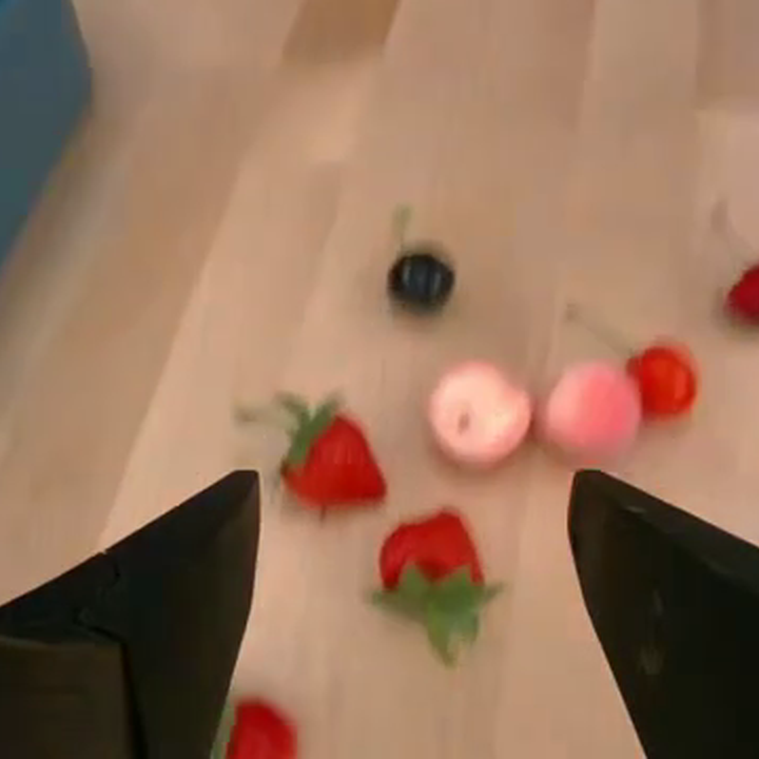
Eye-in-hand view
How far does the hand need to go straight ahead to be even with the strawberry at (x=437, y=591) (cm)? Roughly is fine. 7 cm
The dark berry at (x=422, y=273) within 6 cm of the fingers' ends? No
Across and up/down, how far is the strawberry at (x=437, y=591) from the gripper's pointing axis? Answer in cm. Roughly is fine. Right by 2 cm and down by 7 cm
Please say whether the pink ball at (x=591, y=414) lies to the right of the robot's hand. Yes
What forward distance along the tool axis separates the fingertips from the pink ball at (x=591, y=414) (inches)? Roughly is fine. 4 in
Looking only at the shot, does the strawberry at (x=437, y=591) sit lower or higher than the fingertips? Lower
